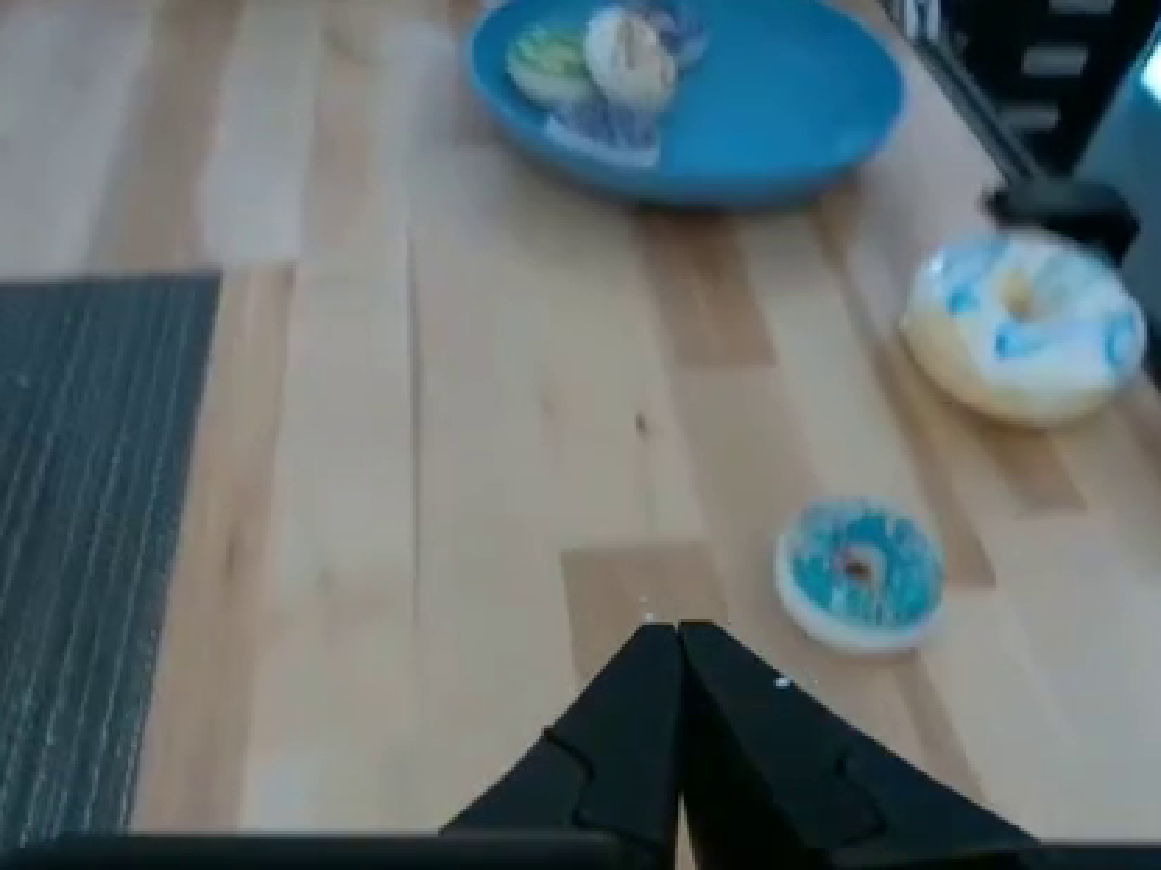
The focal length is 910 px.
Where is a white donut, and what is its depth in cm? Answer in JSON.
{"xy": [1025, 322], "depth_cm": 31.2}
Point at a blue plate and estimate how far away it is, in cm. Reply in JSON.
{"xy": [791, 98], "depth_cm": 44.0}
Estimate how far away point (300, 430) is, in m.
0.300
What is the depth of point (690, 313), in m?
0.348
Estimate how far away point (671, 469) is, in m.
0.299
